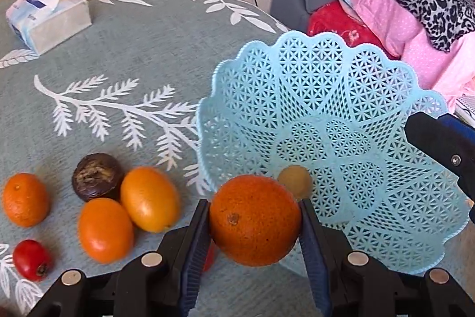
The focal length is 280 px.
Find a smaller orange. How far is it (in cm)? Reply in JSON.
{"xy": [25, 199], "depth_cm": 13.8}
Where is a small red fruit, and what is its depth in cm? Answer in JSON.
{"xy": [31, 259], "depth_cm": 12.0}
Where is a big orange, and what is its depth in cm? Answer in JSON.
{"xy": [255, 219], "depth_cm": 10.0}
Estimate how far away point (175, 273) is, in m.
0.073
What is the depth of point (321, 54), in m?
0.253
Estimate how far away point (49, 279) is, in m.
0.131
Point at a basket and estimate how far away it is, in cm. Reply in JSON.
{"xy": [325, 91], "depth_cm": 25.9}
